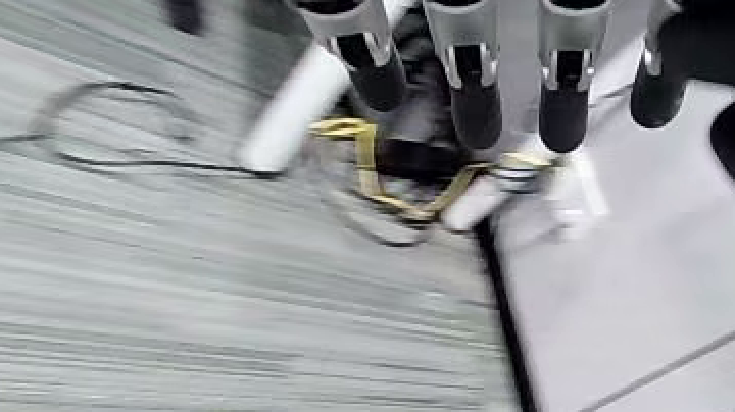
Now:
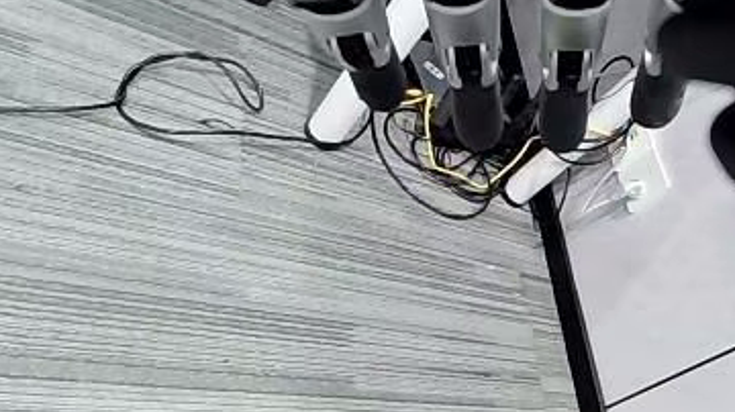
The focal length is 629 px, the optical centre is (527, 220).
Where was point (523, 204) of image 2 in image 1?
[465, 231]
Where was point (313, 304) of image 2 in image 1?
[248, 336]
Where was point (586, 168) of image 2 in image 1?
[524, 196]
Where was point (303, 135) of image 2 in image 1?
[236, 165]
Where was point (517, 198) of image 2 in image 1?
[458, 225]
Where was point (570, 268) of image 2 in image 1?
[510, 293]
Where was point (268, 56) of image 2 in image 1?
[199, 85]
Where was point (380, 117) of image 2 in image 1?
[317, 145]
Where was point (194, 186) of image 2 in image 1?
[123, 218]
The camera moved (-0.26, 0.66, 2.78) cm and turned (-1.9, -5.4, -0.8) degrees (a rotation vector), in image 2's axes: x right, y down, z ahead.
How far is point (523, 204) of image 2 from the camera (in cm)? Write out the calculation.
Same point in image 1: (465, 231)
Lens distortion: small
Without the rotation = (465, 231) rotated by (1.9, 5.4, 0.8) degrees = (524, 210)
Parallax in y = 210 - 204 = 6 px, too small to triangulate
Depth by eye ≈ 109.6 cm
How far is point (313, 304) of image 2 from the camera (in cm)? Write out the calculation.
Same point in image 1: (248, 336)
Lens distortion: small
Without the rotation = (248, 336) rotated by (1.9, 5.4, 0.8) degrees = (316, 307)
Parallax in x = 316 - 313 = 3 px, too small to triangulate
Depth by eye ≈ 76.7 cm
